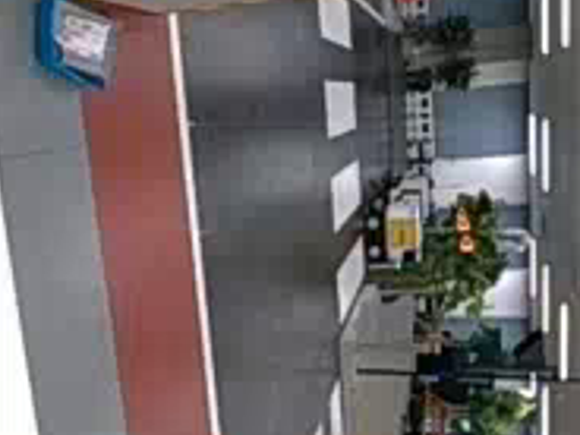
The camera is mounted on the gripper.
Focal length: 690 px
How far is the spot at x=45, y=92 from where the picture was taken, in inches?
approx. 78 inches
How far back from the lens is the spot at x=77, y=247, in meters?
approx. 2.12 meters
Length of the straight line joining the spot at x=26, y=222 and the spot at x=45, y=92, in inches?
approx. 16 inches
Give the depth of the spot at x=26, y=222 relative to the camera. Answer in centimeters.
approx. 186 centimeters
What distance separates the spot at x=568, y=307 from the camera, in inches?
approx. 402 inches
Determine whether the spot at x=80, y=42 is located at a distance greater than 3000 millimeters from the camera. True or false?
false
